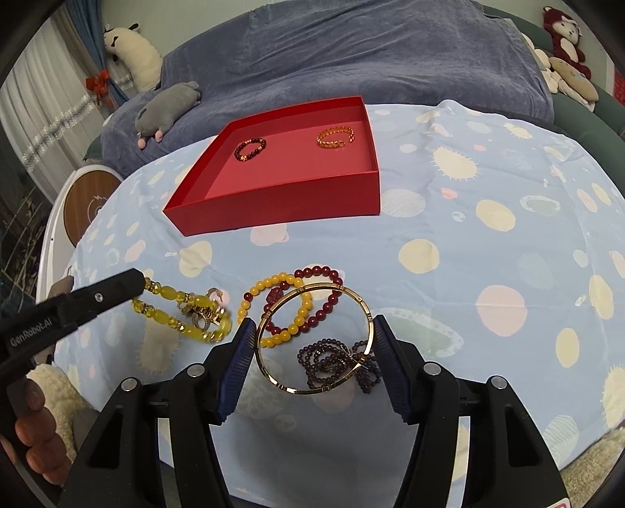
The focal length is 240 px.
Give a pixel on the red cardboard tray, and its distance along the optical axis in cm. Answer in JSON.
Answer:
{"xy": [281, 203], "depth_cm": 22.4}

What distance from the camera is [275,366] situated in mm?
164

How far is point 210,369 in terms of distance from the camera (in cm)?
7.8

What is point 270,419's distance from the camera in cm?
14.1

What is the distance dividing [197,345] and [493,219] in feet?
0.998

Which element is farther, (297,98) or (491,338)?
(297,98)

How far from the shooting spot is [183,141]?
0.875 m

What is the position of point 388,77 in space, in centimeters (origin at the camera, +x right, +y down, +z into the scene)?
(27.7, -68.4, 67.1)

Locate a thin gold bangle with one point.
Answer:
(313, 338)

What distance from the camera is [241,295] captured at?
0.208 metres

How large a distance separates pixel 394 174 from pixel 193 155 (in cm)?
43.8

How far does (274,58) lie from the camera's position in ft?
2.959

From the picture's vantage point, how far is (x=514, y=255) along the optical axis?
163 millimetres

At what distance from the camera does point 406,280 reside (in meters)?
0.180

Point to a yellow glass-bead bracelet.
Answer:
(184,312)

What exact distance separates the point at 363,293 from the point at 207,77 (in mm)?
1578

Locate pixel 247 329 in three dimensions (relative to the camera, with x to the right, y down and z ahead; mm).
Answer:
(-31, 31, 108)

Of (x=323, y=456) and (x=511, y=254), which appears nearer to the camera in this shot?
(x=323, y=456)

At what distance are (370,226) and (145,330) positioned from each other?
0.259 m

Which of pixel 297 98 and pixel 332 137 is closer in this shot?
pixel 332 137
